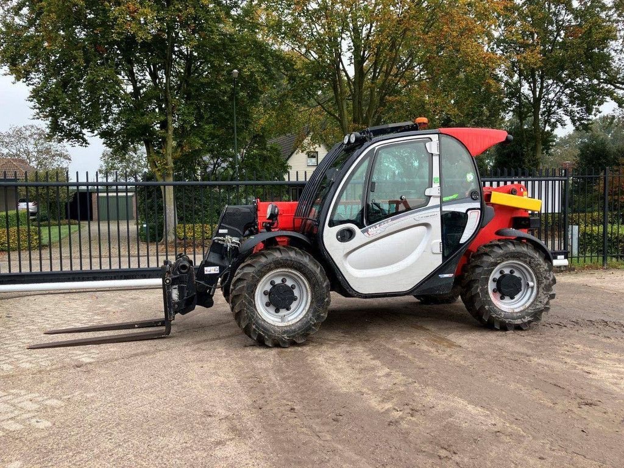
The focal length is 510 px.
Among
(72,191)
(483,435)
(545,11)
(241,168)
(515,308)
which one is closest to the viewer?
(483,435)

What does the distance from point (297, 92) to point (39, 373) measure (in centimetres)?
1801

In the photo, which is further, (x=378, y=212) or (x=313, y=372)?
(x=378, y=212)

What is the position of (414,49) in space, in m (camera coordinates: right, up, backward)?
(3.87, 6.99, -19.33)

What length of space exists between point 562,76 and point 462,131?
89.1 feet

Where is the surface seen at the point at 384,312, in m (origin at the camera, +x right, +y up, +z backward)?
(1.01, -1.10, -7.13)

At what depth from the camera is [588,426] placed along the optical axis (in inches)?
138

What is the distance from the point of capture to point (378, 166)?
18.4ft

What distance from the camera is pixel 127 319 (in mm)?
7051

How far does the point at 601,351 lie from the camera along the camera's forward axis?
17.0 ft

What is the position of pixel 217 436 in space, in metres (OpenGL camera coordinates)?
(-0.63, -1.36, -3.43)

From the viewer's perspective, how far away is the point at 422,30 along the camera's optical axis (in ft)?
57.8

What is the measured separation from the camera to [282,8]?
1828 centimetres

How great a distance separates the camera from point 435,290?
5863 millimetres

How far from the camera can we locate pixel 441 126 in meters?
26.7

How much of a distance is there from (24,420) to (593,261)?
457 inches

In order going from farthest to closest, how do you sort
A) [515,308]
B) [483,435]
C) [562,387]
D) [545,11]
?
[545,11], [515,308], [562,387], [483,435]

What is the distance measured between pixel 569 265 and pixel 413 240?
272 inches

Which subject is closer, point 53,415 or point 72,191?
point 53,415

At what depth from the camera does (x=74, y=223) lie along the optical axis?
16.9 meters

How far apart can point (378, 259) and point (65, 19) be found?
1621 cm

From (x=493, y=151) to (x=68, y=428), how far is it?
132ft

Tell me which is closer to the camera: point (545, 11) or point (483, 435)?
point (483, 435)
